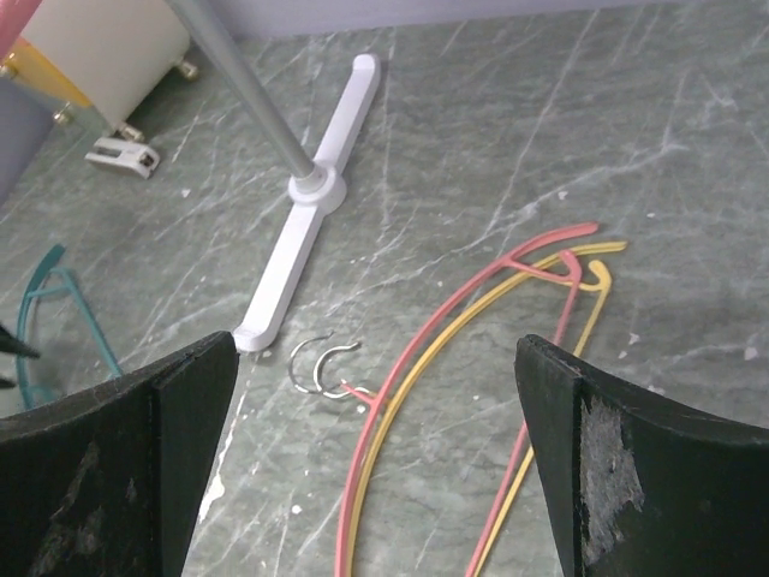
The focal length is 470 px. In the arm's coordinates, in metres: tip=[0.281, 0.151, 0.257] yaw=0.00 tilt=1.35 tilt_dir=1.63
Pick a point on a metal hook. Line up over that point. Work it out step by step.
Metal hook: pixel (300, 387)
Going straight down, the gripper lands at: (483, 446)
Error right in the picture ≈ -0.159 m
Error up in the picture ≈ 0.056 m
Picture right, in the arm's axes = (cos(yaw), sin(yaw)) = (cos(0.00), sin(0.00)) = (1.000, 0.000)
Picture up, in the arm's axes = (-sin(yaw), cos(yaw)) = (0.000, 1.000)
Move = error right · picture right + error up · picture up = -0.159 · (1.000, 0.000) + 0.056 · (0.000, 1.000) = (-0.159, 0.056) m
Target = tip + move = (0.281, 0.151) + (-0.159, 0.056) = (0.122, 0.207) m
Length of the move = √((-0.159)² + 0.056²) = 0.169 m
Lined up already (within 0.02 m)? 0.169 ≥ 0.02, so no
